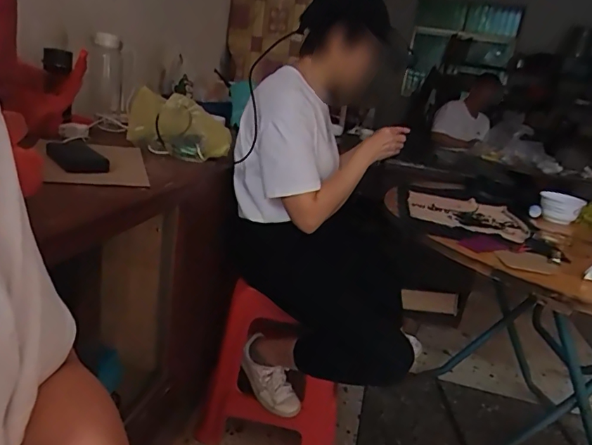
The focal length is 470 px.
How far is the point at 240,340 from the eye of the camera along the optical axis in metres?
1.295

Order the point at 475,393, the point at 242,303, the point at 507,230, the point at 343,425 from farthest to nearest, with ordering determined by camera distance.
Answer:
the point at 475,393, the point at 343,425, the point at 242,303, the point at 507,230

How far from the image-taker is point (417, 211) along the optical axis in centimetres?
124.1

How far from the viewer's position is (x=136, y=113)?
1150 millimetres

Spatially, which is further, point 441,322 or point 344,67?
point 441,322

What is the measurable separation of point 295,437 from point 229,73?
166.1cm

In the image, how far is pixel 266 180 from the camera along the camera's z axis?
1.034m

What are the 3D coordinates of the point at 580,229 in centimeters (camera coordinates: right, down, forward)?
(79.4, 1.9, 130.8)

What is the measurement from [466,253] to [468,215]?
0.367 meters

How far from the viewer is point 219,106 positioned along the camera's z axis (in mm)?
1863

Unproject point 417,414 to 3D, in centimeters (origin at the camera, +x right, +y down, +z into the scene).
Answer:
(41.4, 64.9, 158.8)

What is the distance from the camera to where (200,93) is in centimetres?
188.7

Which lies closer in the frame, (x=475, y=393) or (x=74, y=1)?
(x=74, y=1)

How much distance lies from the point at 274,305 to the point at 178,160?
45.2cm

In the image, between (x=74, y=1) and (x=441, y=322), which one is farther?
(x=441, y=322)

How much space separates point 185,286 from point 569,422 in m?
1.500

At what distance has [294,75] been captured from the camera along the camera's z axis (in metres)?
1.031

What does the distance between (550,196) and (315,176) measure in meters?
0.752

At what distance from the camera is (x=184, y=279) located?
1325 millimetres

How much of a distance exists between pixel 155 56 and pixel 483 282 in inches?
78.49

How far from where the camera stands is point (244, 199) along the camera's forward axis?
117.4 cm

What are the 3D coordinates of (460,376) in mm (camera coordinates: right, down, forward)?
(696, 648, 1977)

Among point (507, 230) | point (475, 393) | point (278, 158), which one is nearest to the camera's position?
point (278, 158)
